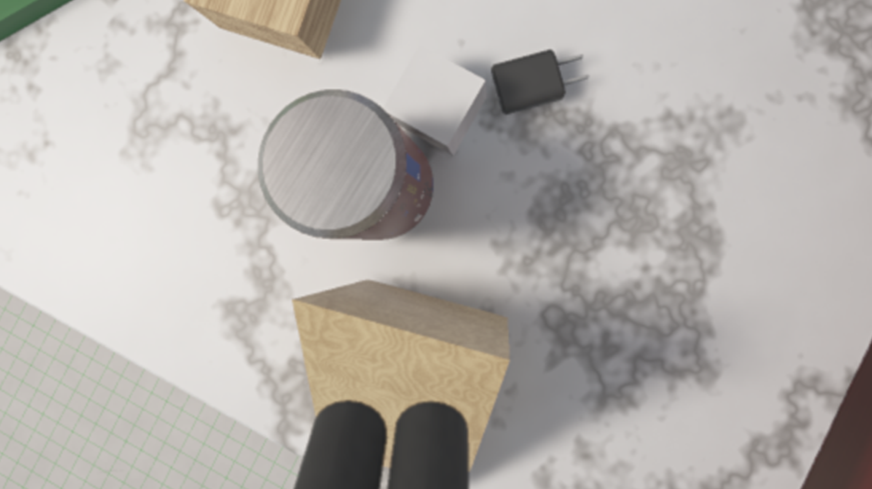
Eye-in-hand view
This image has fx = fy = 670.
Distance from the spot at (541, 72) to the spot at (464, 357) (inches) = 7.5 in
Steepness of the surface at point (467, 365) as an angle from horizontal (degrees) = 55°
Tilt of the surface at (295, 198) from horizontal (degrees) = 0°
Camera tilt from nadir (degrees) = 6°
